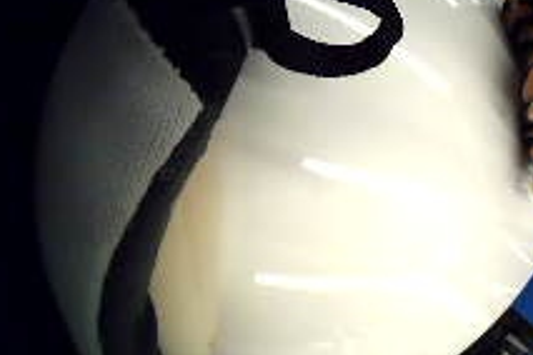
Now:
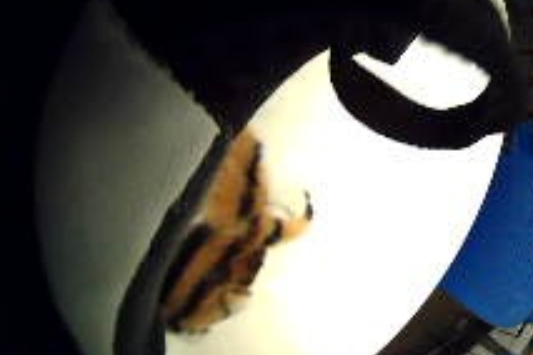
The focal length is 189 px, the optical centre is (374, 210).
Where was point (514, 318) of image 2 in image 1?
out of view
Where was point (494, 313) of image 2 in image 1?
out of view
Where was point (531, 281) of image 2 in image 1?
out of view
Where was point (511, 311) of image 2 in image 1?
out of view
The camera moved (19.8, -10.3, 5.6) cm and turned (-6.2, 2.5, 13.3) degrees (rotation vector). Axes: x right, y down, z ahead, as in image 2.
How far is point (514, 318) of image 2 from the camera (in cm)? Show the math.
In image 1: out of view, so can't triangulate
Depth ≈ 33.3 cm
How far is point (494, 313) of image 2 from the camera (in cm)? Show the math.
In image 1: out of view, so can't triangulate
Depth ≈ 34.3 cm
